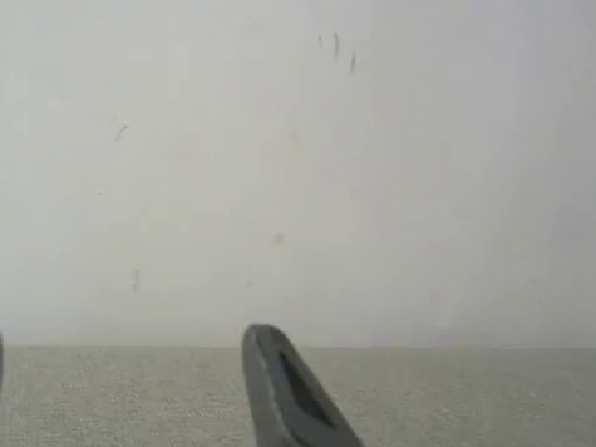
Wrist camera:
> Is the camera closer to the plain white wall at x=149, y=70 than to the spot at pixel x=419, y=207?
yes
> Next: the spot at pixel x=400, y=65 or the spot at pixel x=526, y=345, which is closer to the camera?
the spot at pixel x=400, y=65
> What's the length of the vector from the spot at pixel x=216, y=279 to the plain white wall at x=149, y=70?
approximately 193 mm
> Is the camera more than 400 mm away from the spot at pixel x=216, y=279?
yes
